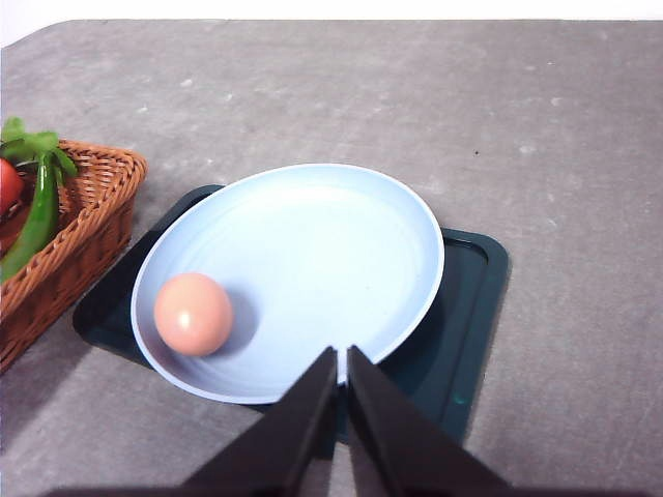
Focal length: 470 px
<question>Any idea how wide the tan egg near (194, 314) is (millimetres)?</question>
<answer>44</answer>
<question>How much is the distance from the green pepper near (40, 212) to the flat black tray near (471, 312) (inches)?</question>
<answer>12.7</answer>
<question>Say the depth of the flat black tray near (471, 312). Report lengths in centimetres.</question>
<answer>28.2</answer>
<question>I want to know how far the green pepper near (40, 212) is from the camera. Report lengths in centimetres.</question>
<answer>35.7</answer>
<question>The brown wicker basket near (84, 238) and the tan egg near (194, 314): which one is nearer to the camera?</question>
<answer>tan egg</answer>
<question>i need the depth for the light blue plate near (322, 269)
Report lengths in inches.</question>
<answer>12.5</answer>
